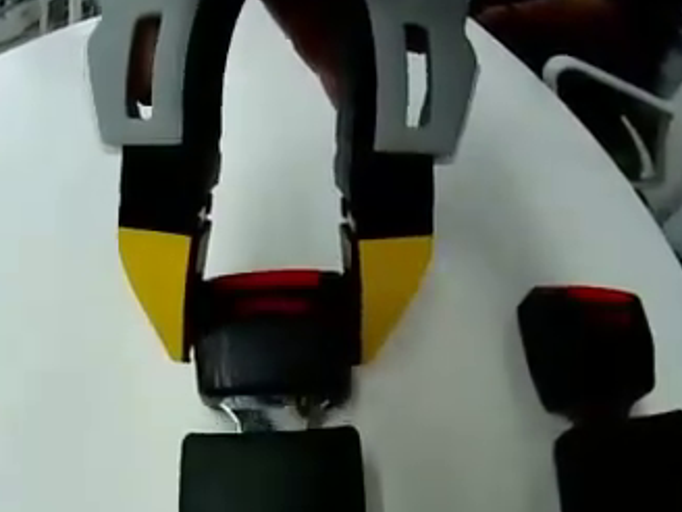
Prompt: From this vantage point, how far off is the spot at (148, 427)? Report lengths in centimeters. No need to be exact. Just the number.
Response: 13

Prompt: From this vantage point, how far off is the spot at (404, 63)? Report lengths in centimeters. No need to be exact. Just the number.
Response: 11

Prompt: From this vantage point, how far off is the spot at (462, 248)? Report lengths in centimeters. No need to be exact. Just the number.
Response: 19

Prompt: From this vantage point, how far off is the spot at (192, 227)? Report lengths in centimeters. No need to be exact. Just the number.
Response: 11

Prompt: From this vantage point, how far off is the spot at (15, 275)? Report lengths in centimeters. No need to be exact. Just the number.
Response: 17

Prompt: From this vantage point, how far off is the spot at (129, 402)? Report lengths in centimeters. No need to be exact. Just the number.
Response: 14

